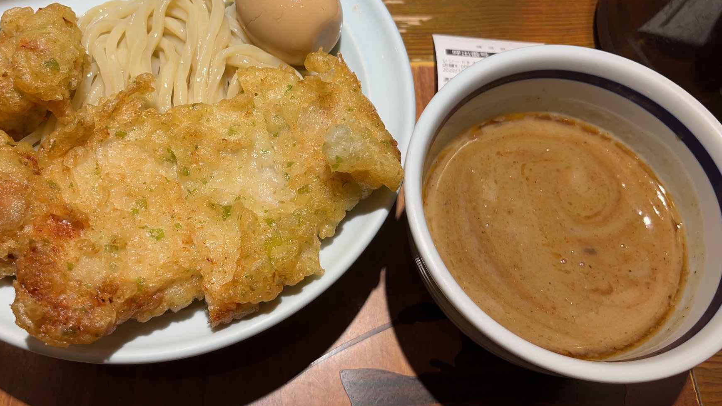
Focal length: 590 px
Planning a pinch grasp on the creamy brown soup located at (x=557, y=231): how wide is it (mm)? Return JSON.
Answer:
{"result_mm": 100}
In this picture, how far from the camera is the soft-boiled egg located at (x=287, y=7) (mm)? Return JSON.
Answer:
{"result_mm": 261}
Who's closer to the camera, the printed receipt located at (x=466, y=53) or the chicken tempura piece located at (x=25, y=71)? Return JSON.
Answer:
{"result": "chicken tempura piece"}
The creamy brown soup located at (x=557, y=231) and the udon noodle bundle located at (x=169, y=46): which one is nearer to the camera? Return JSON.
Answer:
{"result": "creamy brown soup"}
